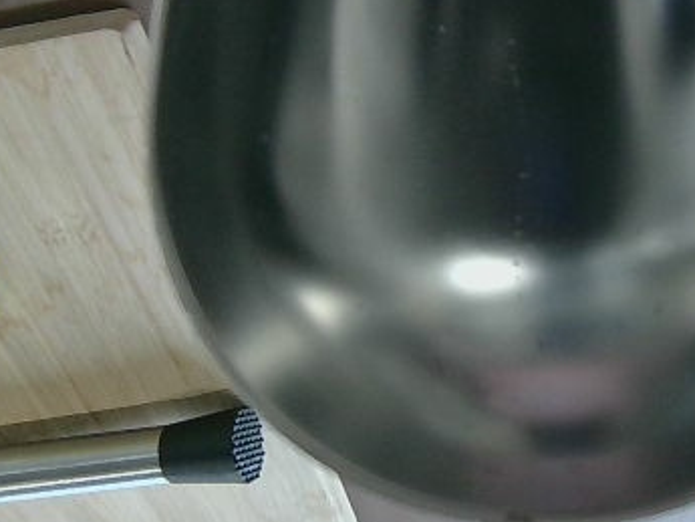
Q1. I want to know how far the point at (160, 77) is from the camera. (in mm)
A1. 169 millimetres

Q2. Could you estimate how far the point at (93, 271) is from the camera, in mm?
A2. 364 millimetres

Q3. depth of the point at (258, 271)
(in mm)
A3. 151 millimetres

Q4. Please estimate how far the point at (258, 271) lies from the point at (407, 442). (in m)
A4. 0.038 metres

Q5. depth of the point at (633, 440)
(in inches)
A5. 5.2 inches

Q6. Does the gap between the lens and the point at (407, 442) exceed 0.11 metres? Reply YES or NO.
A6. YES

